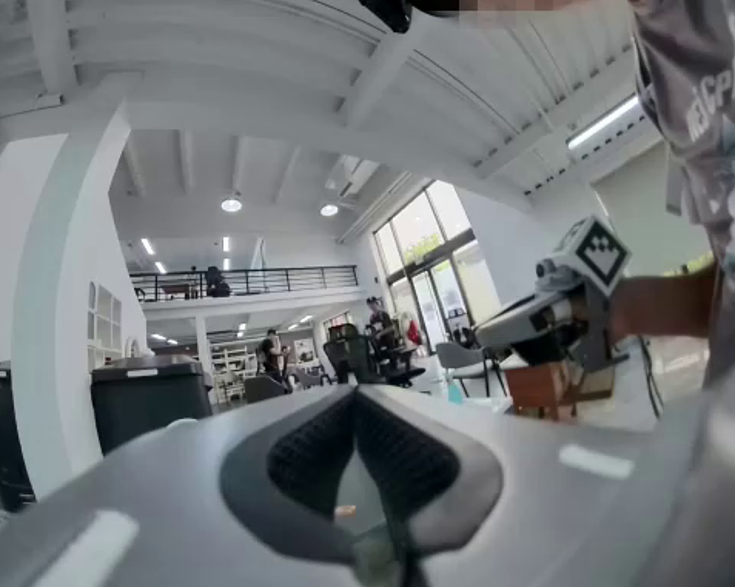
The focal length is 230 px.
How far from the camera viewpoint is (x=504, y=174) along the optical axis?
2885mm

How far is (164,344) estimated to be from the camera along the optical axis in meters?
4.59

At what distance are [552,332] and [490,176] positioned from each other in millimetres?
3027

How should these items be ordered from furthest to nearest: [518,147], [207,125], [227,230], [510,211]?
1. [227,230]
2. [510,211]
3. [518,147]
4. [207,125]

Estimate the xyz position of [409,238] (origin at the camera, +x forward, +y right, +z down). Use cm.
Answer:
(626.7, 116.0, -151.8)

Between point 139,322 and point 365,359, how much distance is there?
3.52m

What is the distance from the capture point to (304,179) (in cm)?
556.7

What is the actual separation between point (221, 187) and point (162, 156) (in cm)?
171.6

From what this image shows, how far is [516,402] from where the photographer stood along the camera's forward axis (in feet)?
5.98

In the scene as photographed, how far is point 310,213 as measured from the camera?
6.95 metres

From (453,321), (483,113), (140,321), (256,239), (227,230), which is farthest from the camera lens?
(256,239)

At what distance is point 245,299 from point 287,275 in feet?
4.58

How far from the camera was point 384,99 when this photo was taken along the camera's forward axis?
1.41 metres

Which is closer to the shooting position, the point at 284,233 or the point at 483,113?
the point at 483,113

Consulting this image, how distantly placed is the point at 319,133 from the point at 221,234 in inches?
221.49

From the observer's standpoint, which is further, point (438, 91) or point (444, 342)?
point (444, 342)

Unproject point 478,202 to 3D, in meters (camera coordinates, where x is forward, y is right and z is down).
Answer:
(4.350, 2.297, -1.824)

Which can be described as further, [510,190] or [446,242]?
[446,242]

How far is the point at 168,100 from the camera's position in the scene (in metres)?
0.74

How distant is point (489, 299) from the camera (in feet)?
15.70

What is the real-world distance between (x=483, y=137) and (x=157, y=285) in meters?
6.90

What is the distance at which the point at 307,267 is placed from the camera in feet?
22.21

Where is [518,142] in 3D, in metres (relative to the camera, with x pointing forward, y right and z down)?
(2.039, 1.702, -1.621)
